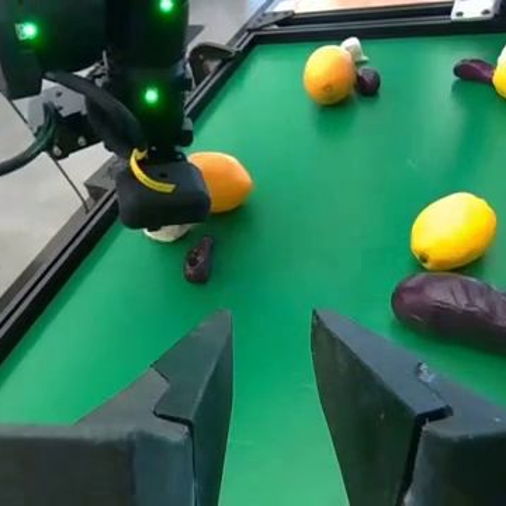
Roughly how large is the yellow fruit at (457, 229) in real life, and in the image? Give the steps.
Physical size ≈ 6.5 cm
Endpoints: (412, 252), (494, 211)
Size in the image = √((494 - 412)² + (252 - 211)²) = 92 px
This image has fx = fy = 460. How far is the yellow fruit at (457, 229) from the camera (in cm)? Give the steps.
Depth = focal length × physical size / size in the image = 460 × 6.5 / 92 = 32.5 cm
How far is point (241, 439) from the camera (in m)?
0.295
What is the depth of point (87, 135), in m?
0.319
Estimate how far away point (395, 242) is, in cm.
37.7
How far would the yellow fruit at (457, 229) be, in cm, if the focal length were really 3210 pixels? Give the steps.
Depth = focal length × physical size / size in the image = 3210 × 6.5 / 92 = 226.8 cm
